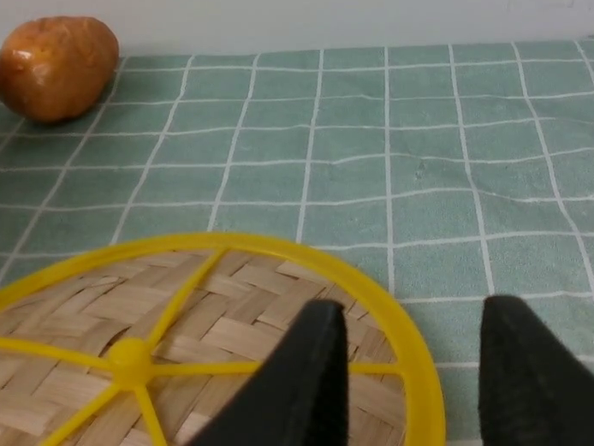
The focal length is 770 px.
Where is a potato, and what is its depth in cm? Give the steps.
Position in the image: (54, 67)
Edge pixels: (56, 16), (56, 122)
Size in the image = 122 - 16 = 106 px
Real size ~ 6.8 cm
Distance = focal length * real size / size in the image = 770 * 6.8 / 106 = 49.4 cm
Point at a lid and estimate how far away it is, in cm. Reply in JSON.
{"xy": [132, 353], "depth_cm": 28.6}
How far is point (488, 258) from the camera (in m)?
0.38
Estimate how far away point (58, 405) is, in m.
0.28
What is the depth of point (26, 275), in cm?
38.0
